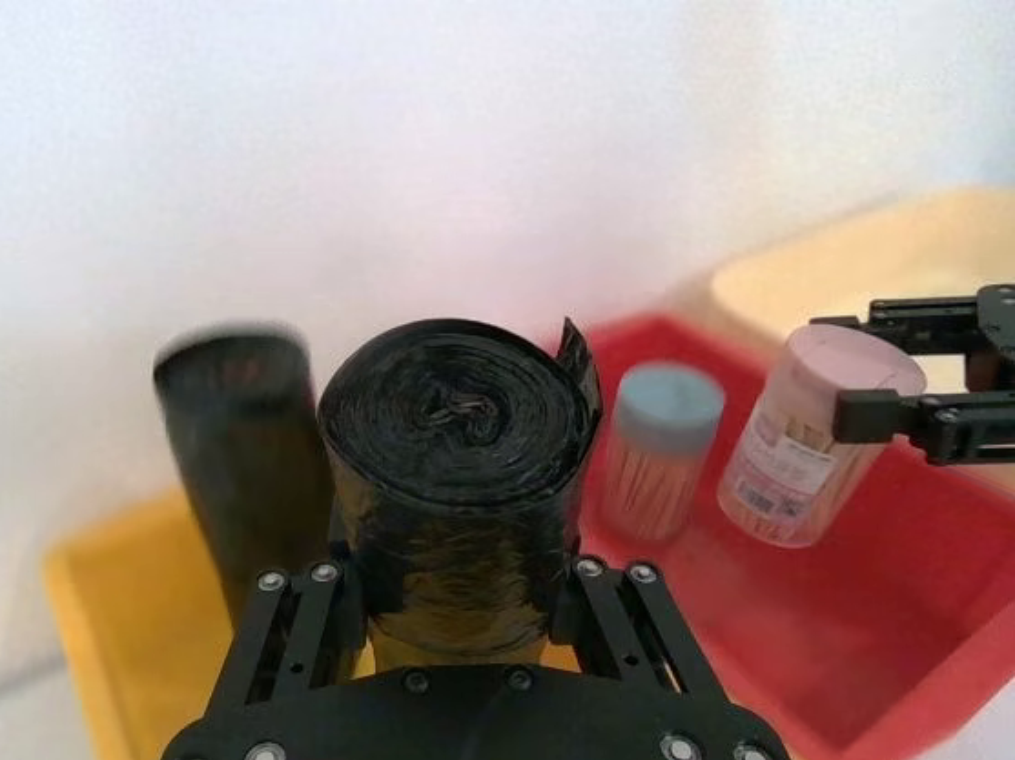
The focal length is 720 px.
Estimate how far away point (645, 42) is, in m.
0.358
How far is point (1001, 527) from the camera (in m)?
0.309
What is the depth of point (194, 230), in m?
0.268
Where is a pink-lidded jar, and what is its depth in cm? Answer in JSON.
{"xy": [789, 478], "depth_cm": 26.4}
